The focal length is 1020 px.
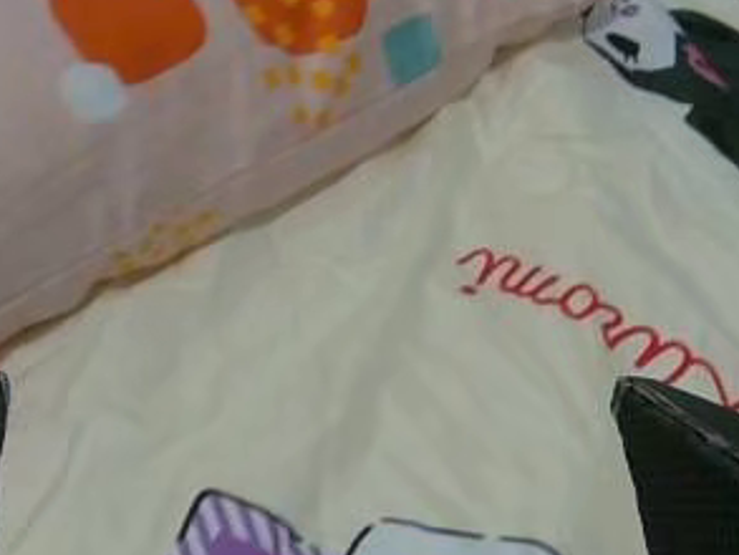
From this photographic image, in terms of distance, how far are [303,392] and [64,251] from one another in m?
0.110

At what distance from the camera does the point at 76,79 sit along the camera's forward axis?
342mm

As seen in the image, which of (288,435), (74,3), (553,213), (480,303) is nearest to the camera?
(74,3)

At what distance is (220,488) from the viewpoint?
361 mm

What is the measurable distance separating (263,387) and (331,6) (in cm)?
16.4

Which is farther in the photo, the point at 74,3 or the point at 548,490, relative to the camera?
the point at 548,490

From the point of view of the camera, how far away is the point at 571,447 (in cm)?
41.6

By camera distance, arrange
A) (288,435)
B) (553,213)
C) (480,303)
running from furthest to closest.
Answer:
(553,213)
(480,303)
(288,435)

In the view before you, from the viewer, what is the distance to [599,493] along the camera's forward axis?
407mm

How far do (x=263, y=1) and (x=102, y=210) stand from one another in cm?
11.4

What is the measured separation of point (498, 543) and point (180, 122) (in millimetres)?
196

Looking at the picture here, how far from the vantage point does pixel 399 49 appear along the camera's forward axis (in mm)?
464

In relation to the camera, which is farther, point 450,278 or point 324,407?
point 450,278

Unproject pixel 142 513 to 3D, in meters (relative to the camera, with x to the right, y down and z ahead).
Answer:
(-0.078, 0.082, 0.346)

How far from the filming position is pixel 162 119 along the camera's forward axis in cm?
36.8

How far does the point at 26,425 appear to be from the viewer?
34.7 cm

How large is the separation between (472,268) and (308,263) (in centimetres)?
7.7

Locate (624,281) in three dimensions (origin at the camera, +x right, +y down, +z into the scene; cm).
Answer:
(11.5, 0.1, 47.5)

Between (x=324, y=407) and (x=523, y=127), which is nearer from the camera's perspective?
(x=324, y=407)

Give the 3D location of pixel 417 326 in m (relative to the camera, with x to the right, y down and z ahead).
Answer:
(0.021, 0.020, 0.434)

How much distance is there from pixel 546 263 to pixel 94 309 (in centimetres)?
20.7

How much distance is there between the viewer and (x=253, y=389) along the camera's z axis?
38.9 centimetres

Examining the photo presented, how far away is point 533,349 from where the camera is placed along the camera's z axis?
1.445 feet
